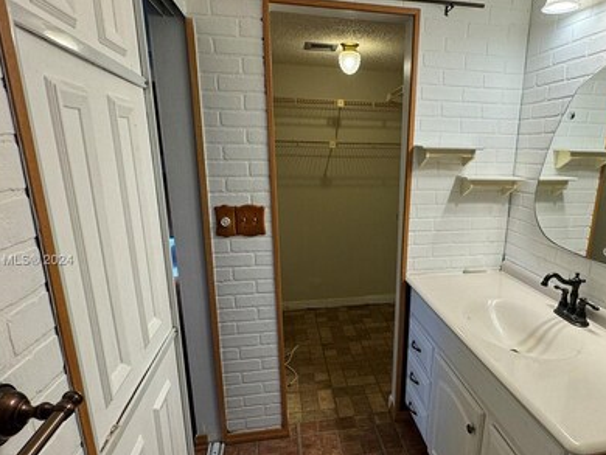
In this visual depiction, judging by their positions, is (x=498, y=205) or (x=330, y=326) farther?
(x=330, y=326)

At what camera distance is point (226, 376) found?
2052 mm

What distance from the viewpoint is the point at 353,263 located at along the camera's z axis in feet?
12.5

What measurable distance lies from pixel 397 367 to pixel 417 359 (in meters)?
0.29

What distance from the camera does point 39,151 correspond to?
27.3 inches

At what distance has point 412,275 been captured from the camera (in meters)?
1.97

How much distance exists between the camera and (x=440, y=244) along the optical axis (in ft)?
6.43

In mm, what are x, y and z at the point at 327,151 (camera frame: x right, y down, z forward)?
(245, -641, 3538)

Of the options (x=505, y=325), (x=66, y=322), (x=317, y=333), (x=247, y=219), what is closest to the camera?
(x=66, y=322)

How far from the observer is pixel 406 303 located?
200 centimetres

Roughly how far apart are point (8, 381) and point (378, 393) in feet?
7.14

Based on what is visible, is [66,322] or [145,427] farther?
[145,427]

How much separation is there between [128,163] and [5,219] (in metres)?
0.49

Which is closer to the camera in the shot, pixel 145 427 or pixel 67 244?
pixel 67 244

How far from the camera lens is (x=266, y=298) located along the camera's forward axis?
1.97m

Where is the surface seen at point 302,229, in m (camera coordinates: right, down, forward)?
(0.03, 0.03, 3.70)

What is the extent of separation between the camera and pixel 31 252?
2.18ft

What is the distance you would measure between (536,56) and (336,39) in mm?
1272

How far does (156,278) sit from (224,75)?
940 millimetres

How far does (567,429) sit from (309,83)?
3144mm

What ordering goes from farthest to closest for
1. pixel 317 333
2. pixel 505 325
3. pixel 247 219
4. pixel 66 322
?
pixel 317 333, pixel 247 219, pixel 505 325, pixel 66 322

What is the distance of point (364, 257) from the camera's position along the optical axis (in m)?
3.80

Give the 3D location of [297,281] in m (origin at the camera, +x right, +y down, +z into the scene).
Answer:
(-0.01, 0.53, 3.81)
